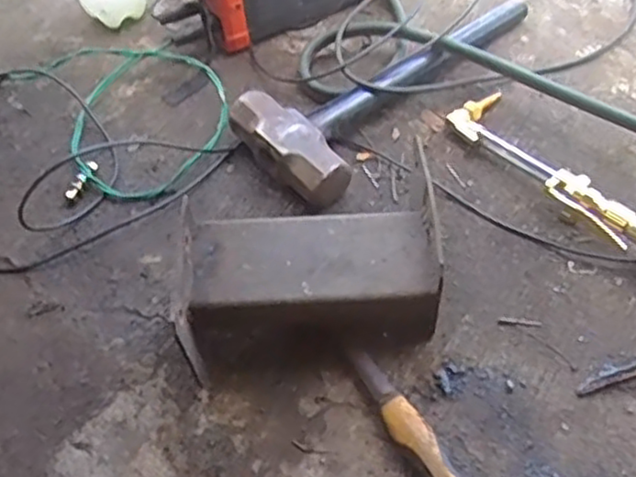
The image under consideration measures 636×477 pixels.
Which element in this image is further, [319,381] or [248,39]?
[248,39]

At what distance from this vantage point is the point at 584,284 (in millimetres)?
711

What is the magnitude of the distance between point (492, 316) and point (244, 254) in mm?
255

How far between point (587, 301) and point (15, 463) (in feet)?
1.877

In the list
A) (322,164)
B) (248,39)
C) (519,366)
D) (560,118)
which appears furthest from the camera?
(248,39)

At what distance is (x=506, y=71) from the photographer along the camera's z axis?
2.667 feet

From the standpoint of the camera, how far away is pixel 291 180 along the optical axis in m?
0.773

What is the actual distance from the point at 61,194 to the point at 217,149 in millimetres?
186

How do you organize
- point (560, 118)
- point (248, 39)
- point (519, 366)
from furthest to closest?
point (248, 39)
point (560, 118)
point (519, 366)

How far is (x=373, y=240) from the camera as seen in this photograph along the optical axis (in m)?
0.659

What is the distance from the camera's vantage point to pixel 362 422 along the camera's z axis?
2.164 ft

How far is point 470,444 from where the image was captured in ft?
2.102

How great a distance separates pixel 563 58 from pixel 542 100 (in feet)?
0.313

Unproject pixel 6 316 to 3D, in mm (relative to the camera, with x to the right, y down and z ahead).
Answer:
(-323, 81, 749)

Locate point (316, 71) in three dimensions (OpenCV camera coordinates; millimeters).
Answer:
(-2, -221, 920)

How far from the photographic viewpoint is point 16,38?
3.179 feet

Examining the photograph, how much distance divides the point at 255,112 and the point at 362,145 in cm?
13.6

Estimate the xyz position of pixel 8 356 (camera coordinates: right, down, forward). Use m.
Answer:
(-0.311, 0.119, 0.727)

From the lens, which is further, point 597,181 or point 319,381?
point 597,181

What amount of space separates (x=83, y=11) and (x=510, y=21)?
0.580 metres

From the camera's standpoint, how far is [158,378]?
2.305ft

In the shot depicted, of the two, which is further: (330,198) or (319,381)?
(330,198)

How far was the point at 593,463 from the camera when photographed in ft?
2.026
